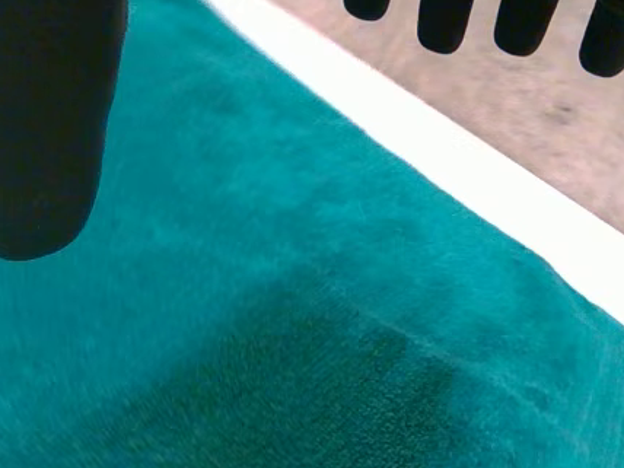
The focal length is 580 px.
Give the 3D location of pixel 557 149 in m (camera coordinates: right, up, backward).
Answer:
(0.268, 0.092, -0.606)

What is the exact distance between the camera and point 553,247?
1.562ft

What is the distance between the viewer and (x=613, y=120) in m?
0.568

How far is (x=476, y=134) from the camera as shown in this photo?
0.649 metres

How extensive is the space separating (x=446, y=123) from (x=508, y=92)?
0.246ft

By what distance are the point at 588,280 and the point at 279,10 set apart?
0.520 m

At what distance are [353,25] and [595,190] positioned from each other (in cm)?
34.7

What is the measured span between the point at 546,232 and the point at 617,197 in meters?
0.144

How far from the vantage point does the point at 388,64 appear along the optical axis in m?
0.690

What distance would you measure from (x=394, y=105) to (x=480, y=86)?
109mm

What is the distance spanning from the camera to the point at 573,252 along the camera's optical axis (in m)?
0.479

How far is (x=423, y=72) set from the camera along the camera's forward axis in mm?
668

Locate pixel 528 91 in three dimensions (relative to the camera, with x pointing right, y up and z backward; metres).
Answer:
(0.237, 0.156, -0.607)

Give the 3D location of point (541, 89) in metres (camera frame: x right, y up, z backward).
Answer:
(0.249, 0.156, -0.600)

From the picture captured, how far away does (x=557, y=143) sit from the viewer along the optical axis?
60.5 centimetres

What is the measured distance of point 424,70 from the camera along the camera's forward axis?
0.666 m

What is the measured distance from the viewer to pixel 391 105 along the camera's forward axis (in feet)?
2.000
